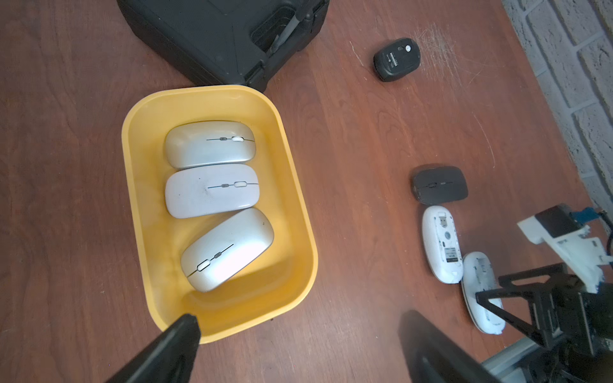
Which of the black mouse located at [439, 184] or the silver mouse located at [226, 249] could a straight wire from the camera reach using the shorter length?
the silver mouse

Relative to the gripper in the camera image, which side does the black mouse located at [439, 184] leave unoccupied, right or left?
left

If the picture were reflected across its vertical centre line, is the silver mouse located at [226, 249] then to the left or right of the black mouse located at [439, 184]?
right

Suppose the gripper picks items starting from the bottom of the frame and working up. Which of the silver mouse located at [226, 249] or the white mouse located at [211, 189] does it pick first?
the silver mouse

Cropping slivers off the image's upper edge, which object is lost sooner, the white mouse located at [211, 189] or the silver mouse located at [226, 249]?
the white mouse

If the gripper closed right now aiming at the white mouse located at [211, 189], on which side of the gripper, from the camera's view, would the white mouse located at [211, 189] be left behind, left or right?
left

